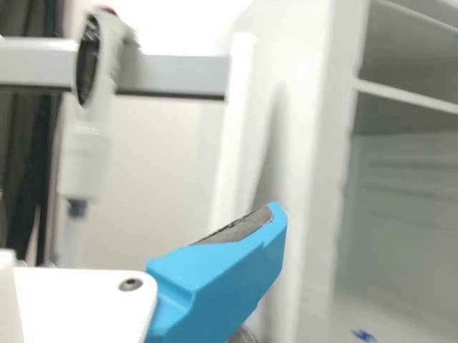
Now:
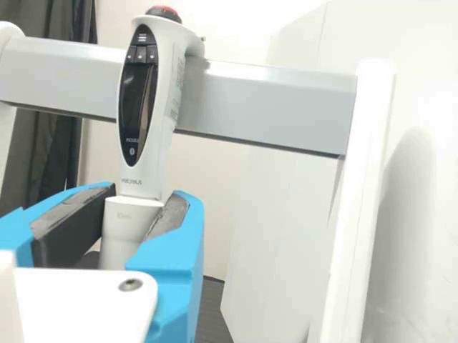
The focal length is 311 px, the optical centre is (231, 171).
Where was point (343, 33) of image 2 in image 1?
[247, 35]
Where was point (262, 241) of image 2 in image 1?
[211, 207]
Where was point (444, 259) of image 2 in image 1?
[297, 156]
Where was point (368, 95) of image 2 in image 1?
[240, 57]
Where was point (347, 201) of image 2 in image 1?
[230, 122]
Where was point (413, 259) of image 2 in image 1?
[285, 165]
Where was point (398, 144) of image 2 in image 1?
[275, 96]
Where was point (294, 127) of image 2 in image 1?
[197, 82]
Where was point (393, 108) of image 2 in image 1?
[272, 74]
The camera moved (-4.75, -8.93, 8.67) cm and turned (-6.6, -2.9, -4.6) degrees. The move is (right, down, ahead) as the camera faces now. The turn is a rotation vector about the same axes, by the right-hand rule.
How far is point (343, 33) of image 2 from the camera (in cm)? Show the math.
Match in image 1: (247, 35)
Lens distortion: small
With the camera's turn undone = (247, 35) rotated by (6.6, 2.9, 4.6) degrees = (277, -8)
Parallax in x = 277 - 343 = -66 px
Pixels from centre = 277 - 231 = 46 px
Depth = (focal length · move right - pixels from centre · move ahead) / parallax = (311 · (-4.75) - 46 · 8.67) / (-66) = (-1477.25 - 398.82) / (-66) = -1876.07 / (-66) = 28.4 cm
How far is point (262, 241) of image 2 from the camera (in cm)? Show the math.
Match in image 1: (211, 207)
Lens distortion: small
With the camera's turn undone = (211, 207) rotated by (6.6, 2.9, 4.6) degrees = (225, 170)
Parallax in y = 170 - 241 = -71 px
Pixels from centre = 170 - 171 = -1 px
Depth = (focal length · move down - pixels from centre · move ahead) / parallax = (311 · (-8.93) - (-1) · 8.67) / (-71) = (-2777.23 - (-8.67)) / (-71) = -2768.56 / (-71) = 39.0 cm
